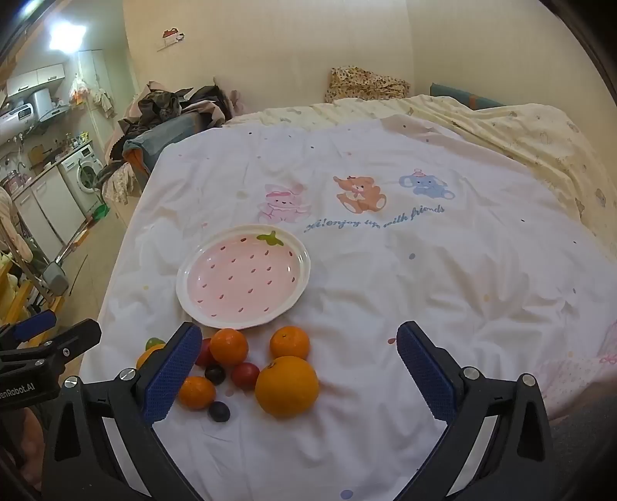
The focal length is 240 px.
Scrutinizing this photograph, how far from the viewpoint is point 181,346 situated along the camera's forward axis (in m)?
0.085

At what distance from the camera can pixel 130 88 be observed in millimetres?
2097

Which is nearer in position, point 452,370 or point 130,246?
point 452,370

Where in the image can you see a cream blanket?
[520,131]

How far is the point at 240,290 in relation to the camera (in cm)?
33.7

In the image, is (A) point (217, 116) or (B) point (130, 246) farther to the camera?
(A) point (217, 116)

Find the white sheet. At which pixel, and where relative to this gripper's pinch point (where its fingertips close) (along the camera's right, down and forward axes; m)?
[423, 278], offset (0.169, -0.007, 0.164)

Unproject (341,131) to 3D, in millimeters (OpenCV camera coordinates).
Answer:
(151, -451, 768)

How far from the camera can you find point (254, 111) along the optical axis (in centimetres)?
137.9

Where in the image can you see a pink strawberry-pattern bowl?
(244, 276)

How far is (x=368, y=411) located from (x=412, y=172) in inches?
20.39

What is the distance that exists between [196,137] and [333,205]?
0.596 metres

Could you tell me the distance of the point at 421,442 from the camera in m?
0.144

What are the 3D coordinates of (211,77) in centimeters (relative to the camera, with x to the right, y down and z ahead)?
(-58.7, -120.0, 117.5)

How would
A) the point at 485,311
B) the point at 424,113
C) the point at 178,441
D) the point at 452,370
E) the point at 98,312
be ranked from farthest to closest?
the point at 98,312, the point at 424,113, the point at 485,311, the point at 178,441, the point at 452,370

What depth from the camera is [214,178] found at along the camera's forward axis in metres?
0.575

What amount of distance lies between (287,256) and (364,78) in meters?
1.602

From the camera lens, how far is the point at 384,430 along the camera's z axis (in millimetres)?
159

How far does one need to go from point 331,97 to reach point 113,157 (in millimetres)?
1417

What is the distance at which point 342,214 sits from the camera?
0.417 meters
